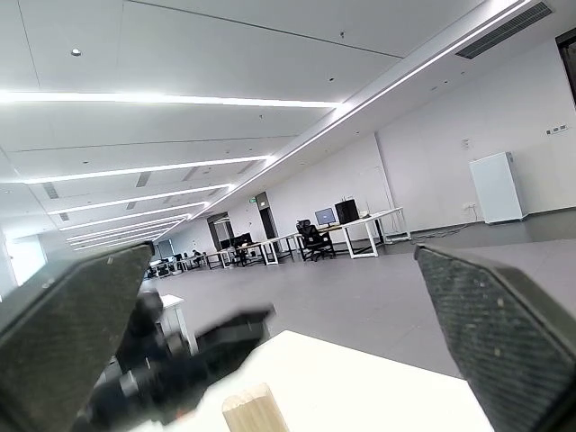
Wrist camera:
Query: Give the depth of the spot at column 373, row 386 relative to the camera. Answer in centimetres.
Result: 51.2 cm.
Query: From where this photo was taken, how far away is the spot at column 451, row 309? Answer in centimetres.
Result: 7.5 cm.
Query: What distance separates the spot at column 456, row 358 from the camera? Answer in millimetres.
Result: 74 mm.
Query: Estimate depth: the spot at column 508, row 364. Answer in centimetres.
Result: 5.6 cm.
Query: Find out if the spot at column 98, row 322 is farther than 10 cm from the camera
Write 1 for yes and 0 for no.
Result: 0
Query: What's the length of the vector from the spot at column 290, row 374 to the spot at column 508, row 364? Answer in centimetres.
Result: 64.9 cm.
